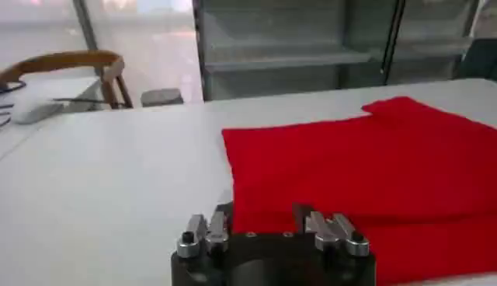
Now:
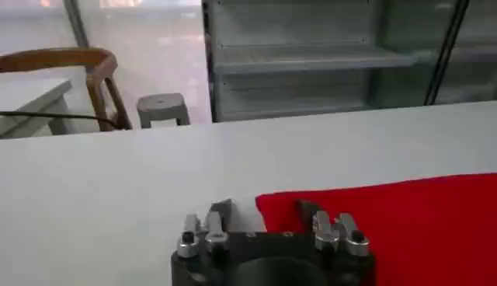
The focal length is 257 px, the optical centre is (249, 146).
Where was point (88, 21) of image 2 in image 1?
[98, 27]
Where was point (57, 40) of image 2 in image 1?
[71, 44]
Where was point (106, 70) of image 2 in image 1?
[116, 69]
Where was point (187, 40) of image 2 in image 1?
[182, 42]
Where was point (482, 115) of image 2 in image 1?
[366, 95]
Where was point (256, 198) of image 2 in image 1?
[221, 131]
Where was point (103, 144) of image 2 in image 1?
[139, 113]
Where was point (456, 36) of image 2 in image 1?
[396, 38]
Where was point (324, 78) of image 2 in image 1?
[300, 73]
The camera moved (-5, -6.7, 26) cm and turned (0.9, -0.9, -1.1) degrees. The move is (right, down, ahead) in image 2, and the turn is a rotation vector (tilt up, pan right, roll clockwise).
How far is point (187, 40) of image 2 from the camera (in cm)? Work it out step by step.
Match in image 1: (182, 42)
Lens distortion: small
With the camera's turn undone = (182, 42) rotated by (-0.9, 0.9, 1.1) degrees = (189, 46)
Shift in y = 46 − 40 = 6 px, too small to triangulate
Depth by eye ≈ 146.7 cm
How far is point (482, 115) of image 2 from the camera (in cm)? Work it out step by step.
Match in image 1: (366, 95)
Lens distortion: small
With the camera's turn undone = (366, 95) rotated by (-0.9, 0.9, 1.1) degrees = (371, 101)
Shift in x = 371 − 482 = -111 px
Pixels from centre = 371 − 249 = 122 px
Depth = (focal length × move right − pixels from centre × move ahead) ÷ shift = (257 × (-5) − 122 × 26) ÷ (-111) = (-1285 − 3172) ÷ (-111) = -4457 ÷ (-111) = 40.2 cm
